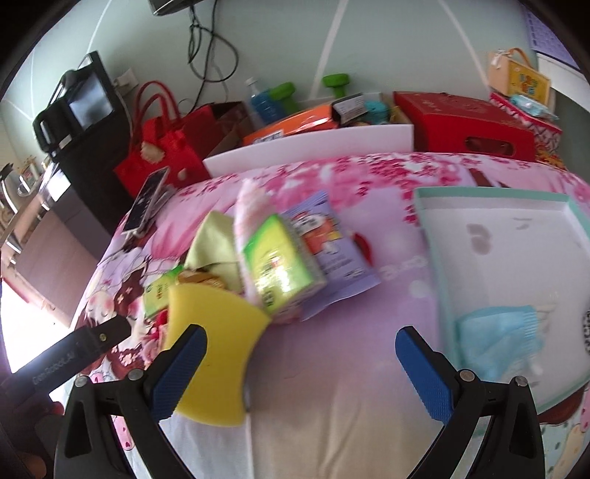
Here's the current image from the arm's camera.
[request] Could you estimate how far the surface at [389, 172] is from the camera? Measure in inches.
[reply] about 11.1in
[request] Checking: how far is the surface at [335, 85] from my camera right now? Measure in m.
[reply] about 0.451m
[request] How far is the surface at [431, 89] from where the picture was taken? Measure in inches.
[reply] about 17.1in
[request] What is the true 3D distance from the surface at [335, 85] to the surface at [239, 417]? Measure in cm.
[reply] about 65.9cm
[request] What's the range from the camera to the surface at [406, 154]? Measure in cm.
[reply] about 30.8cm
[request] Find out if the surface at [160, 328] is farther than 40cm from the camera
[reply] no
